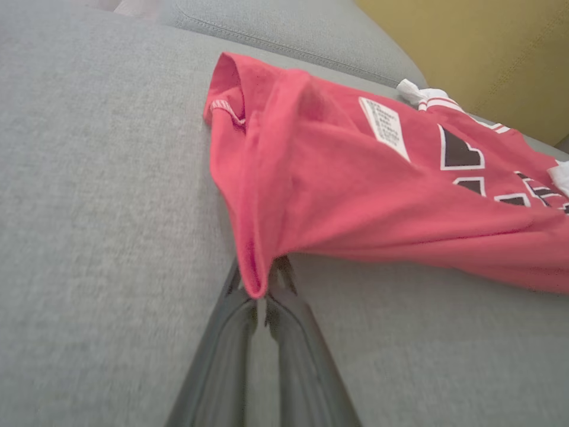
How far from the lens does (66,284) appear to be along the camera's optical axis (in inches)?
3.79

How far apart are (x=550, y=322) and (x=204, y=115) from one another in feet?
0.797

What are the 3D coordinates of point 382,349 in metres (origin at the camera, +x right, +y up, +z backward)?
(0.043, -0.059, -0.126)

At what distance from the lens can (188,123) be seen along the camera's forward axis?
0.572 ft

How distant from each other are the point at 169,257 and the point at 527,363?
187mm

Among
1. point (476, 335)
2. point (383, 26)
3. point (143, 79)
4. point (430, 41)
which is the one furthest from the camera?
point (383, 26)

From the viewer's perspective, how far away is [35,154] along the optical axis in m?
0.124

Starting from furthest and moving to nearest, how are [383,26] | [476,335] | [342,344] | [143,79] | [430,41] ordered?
[383,26]
[430,41]
[143,79]
[476,335]
[342,344]

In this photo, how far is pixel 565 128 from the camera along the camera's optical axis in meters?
0.659

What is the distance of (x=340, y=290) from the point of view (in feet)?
0.446

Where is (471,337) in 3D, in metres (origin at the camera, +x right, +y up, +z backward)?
(0.093, -0.062, -0.147)

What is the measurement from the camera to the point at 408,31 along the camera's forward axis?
0.788 m

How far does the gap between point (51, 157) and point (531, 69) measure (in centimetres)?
73.6

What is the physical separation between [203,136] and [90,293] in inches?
4.20

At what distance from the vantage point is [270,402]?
0.097 meters

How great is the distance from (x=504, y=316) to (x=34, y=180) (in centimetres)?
24.5

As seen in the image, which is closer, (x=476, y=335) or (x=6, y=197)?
(x=6, y=197)

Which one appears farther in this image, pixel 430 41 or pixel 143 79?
pixel 430 41

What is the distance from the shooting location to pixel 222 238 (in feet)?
0.429

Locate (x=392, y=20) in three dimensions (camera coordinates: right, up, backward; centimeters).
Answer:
(30.6, 55.1, -85.9)

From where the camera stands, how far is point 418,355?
0.428 ft

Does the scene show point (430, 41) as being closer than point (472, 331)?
No

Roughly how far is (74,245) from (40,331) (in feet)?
0.109
